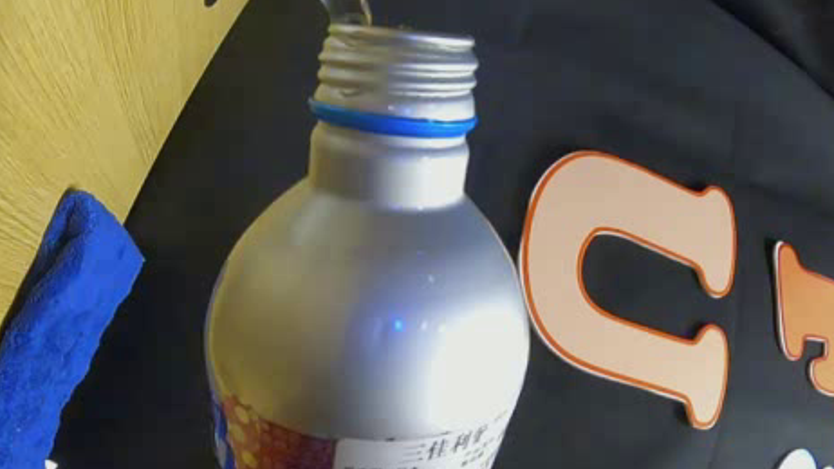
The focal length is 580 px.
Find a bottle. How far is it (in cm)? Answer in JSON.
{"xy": [367, 332], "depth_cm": 7.9}
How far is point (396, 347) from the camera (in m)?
0.079
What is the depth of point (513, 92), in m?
0.557
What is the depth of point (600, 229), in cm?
53.5
